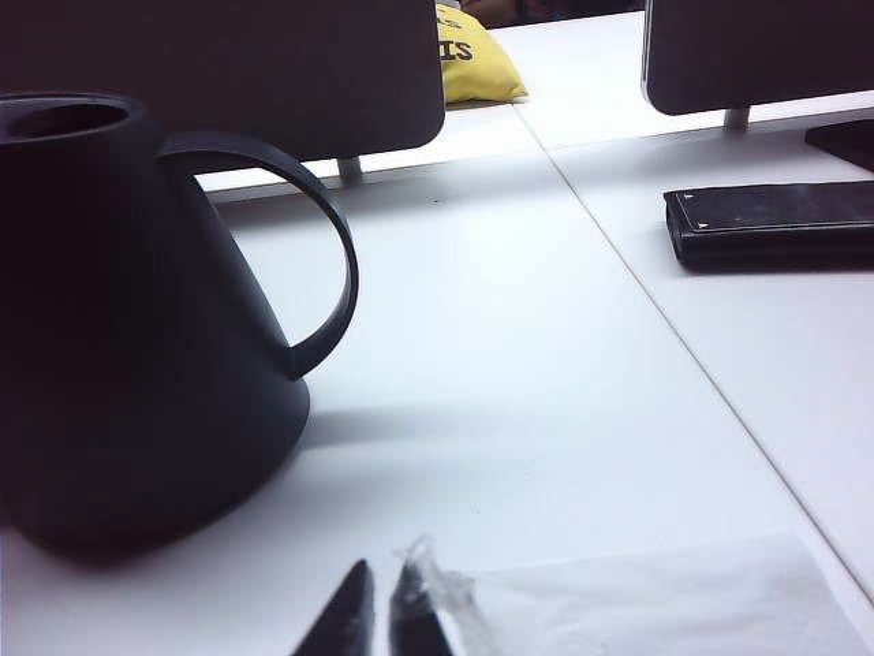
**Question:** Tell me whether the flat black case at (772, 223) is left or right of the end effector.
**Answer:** Confirmed: right.

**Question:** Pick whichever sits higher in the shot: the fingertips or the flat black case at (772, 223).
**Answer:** The flat black case at (772, 223) is higher in the shot.

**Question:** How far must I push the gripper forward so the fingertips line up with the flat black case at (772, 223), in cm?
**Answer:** It's 33.2 cm.

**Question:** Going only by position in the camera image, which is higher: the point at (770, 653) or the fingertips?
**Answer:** In the camera image, the fingertips appear higher than the point at (770, 653).

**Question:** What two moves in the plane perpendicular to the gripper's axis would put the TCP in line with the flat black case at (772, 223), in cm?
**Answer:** It's 22.0 cm right and 7.7 cm down.

